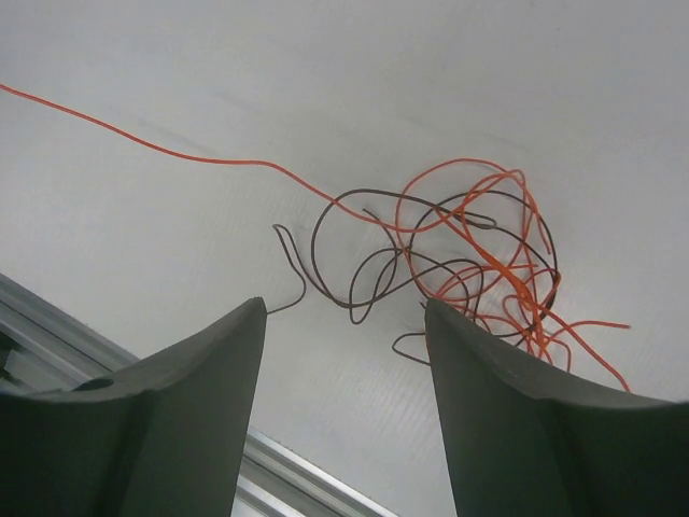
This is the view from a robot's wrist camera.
What distance is the spot at column 568, row 99 from the camera at?
1. 0.28 m
2. 0.42 m
Answer: 1. 0.28 m
Does the gap between the lens and the spot at column 165, row 361 exceed 0.05 m?
1. No
2. Yes
Answer: 2. Yes
What depth would a depth sensor at the camera report for the spot at column 500, row 334?
1. 0.59 m
2. 0.30 m
Answer: 2. 0.30 m
i need the depth for the spot at column 275, row 486
1. 0.33 m
2. 0.67 m
3. 0.17 m
Answer: 1. 0.33 m
I'm wondering how far the spot at column 425, row 162 is from the spot at column 500, row 334.
1. 0.01 m
2. 0.13 m
3. 0.06 m
4. 0.03 m
Answer: 2. 0.13 m
How far does the spot at column 272, row 206 sit from the spot at column 568, row 99?
1. 0.34 m
2. 0.52 m
3. 0.79 m
4. 0.22 m
Answer: 4. 0.22 m
